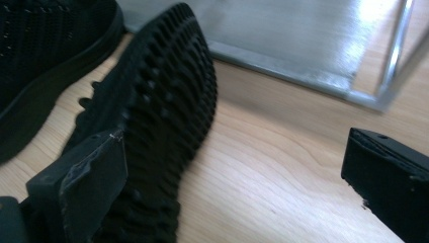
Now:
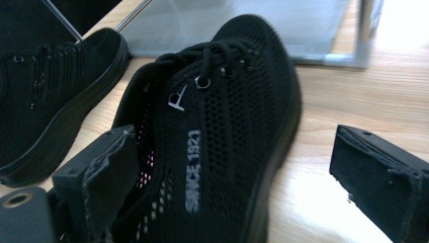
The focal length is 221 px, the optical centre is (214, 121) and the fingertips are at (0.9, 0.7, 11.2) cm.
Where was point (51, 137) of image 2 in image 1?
[19, 112]
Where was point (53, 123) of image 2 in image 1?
[23, 95]
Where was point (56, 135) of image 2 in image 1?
[25, 110]
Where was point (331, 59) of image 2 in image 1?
[353, 95]
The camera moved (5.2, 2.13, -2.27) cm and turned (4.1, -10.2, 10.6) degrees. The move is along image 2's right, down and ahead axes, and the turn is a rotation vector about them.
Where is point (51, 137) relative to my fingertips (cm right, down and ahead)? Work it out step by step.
Match in image 1: (19, 112)
Lens distortion: small
With the camera's turn undone = (19, 112) rotated by (-4.1, 10.2, -10.6) degrees = (82, 156)
Shift in x = 82 - 51 = 31 px
Pixels from centre = 82 - 214 = -132 px
Depth = (focal length * move right - pixels from centre * move ahead) / shift = (221 * 5.2 - (-132) * (-2.27)) / 31 = (1149.2 - 299.64) / 31 = 849.56 / 31 = 27.4 cm
Right of the camera: about -20.5 cm
Down from the camera: about 2.0 cm
From the fingertips = (right, down, depth) - fingertips = (-20.5, 2.0, 27.4) - (0.9, 0.7, 11.2) = (-21.4, 1.3, 16.2) cm
Between the fingers? no
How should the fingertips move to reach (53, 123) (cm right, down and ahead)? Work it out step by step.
Match in image 1: (23, 95)
Lens distortion: small
With the camera's turn undone = (23, 95) rotated by (-4.1, 10.2, -10.6) degrees = (83, 141)
Shift in x = 83 - 53 = 30 px
Pixels from centre = 83 - 214 = -131 px
Depth = (focal length * move right - pixels from centre * move ahead) / shift = (221 * 5.2 - (-131) * (-2.27)) / 30 = (1149.2 - 297.37) / 30 = 851.83 / 30 = 28.4 cm
Right of the camera: about -20.9 cm
Down from the camera: about 0.2 cm
From the fingertips = (right, down, depth) - fingertips = (-20.9, 0.2, 28.4) - (0.9, 0.7, 11.2) = (-21.8, -0.5, 17.2) cm
Between the fingers? no
